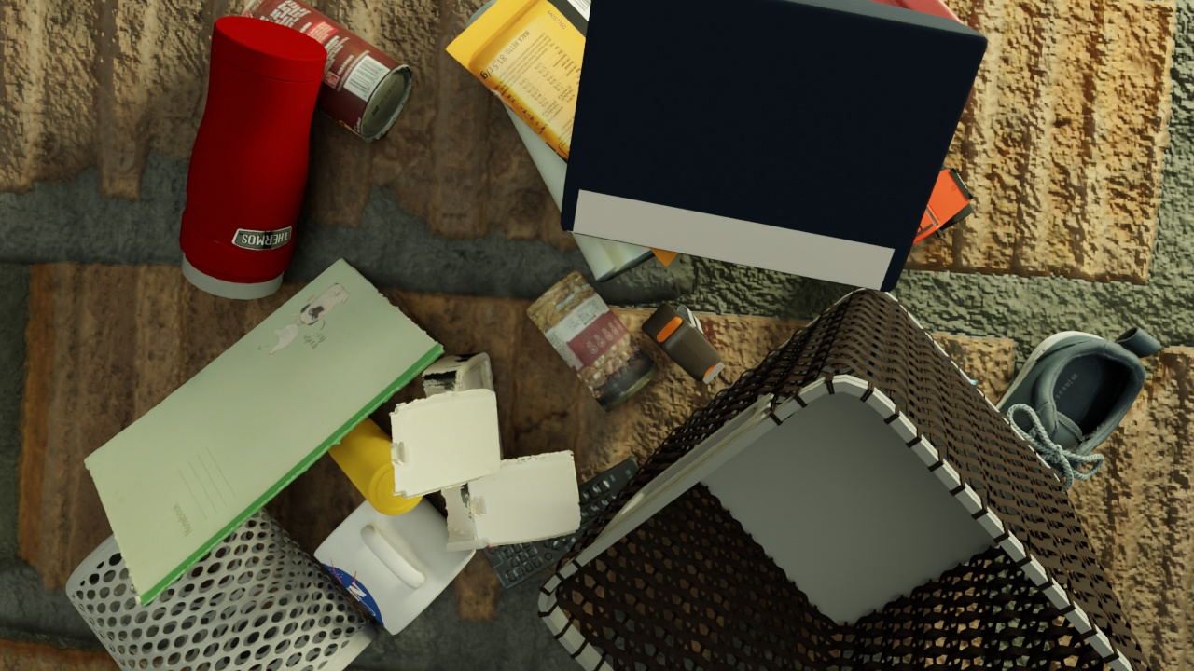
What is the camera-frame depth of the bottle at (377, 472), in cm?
66.5
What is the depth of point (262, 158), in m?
0.615
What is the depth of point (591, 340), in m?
0.660
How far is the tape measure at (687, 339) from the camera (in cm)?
68.4
